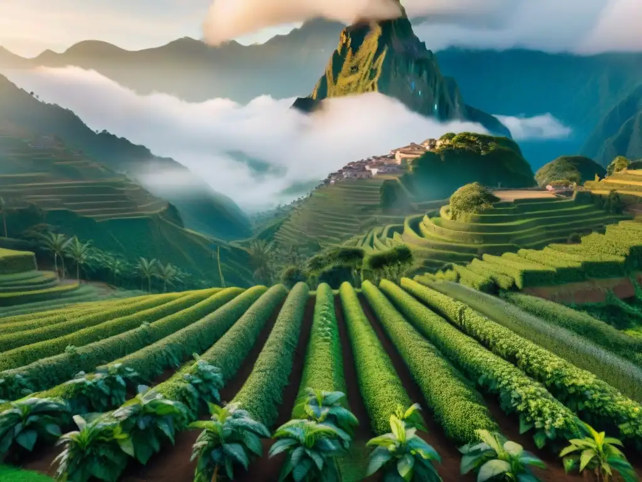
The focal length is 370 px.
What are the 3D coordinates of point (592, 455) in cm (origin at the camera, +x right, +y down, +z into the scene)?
(472, 373, 650)

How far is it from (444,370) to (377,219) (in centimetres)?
6541

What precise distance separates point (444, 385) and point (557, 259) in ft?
78.0

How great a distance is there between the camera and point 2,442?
20.6ft

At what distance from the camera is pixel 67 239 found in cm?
6619

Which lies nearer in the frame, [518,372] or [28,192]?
[518,372]

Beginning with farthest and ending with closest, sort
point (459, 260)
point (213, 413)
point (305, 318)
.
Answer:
point (459, 260) > point (305, 318) > point (213, 413)

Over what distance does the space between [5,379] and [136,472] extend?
218 inches

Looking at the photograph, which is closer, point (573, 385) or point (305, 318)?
point (573, 385)

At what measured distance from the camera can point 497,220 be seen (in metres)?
42.9

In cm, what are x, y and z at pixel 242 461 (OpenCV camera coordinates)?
(-122, 343, 582)

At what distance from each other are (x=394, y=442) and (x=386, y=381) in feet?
15.1

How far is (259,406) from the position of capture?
922 cm

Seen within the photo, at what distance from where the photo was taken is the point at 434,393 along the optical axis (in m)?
10.3

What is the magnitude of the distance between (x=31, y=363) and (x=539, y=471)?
14.0 m

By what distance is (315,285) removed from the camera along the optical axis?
43281 mm

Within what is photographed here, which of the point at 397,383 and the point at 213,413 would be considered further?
the point at 397,383

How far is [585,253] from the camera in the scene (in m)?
30.0

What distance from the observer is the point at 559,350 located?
44.8 ft

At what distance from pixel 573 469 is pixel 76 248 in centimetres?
5403

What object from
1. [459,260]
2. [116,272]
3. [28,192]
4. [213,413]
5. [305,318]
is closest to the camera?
[213,413]

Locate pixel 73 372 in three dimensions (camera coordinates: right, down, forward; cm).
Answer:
(-752, 400, 1138)

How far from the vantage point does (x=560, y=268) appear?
88.2 ft
